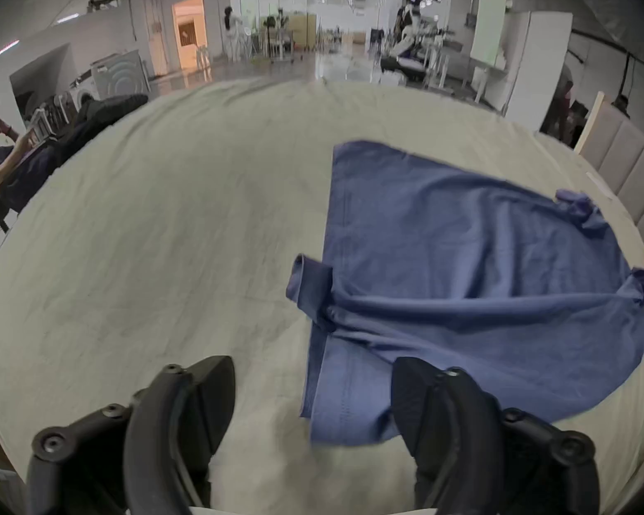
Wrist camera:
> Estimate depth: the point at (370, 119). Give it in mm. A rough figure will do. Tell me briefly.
399 mm from the camera.
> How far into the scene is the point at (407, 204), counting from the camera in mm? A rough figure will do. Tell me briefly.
Close to 241 mm.
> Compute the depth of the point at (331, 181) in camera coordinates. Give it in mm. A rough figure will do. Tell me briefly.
Looks like 261 mm.
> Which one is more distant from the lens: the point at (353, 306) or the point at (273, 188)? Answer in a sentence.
The point at (273, 188) is the farther one.
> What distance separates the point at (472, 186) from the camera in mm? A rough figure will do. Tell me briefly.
275 mm from the camera.
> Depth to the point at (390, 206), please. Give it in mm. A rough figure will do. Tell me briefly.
238 mm, roughly.
